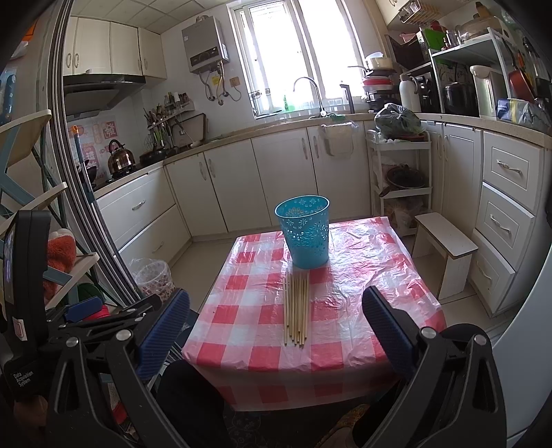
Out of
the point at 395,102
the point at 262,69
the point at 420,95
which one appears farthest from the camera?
the point at 262,69

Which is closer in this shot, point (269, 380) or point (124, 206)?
point (269, 380)

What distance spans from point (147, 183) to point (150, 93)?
4.075 feet

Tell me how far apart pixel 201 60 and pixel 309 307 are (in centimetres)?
200.1

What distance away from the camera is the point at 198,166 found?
4.683 feet

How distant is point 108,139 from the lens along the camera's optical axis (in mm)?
1325

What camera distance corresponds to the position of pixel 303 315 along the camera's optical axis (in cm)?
40.2

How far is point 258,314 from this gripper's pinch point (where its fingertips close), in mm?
340

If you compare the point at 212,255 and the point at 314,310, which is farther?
the point at 212,255

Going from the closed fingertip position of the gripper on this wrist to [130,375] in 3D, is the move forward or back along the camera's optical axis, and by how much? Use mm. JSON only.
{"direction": "back", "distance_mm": 85}

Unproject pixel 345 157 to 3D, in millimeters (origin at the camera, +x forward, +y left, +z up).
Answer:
(1244, -444, 473)

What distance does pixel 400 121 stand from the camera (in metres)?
0.841

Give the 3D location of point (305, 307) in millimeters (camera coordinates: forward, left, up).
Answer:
(425, -62, -160)

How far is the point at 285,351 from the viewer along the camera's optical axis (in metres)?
0.335

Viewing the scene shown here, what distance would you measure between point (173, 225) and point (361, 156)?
4.789ft

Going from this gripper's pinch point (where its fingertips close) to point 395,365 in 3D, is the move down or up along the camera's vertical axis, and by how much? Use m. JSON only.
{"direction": "down", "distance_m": 0.024}

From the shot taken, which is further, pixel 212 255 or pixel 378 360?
pixel 212 255

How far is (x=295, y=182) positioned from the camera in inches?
54.64

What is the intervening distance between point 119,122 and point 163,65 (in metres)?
0.741

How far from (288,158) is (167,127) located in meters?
1.299

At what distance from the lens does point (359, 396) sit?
30.5cm

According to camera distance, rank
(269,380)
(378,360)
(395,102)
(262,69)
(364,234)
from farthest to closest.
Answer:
(262,69) → (395,102) → (364,234) → (269,380) → (378,360)

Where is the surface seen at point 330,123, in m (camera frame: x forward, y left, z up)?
(1.144, -0.330, 0.658)

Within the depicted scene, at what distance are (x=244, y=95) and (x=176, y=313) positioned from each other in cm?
197.1

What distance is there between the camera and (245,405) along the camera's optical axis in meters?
0.331

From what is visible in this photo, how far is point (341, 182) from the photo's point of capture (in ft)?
4.368

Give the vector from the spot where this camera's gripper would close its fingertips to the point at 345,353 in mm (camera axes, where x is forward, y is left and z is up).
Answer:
(170, -115, -168)
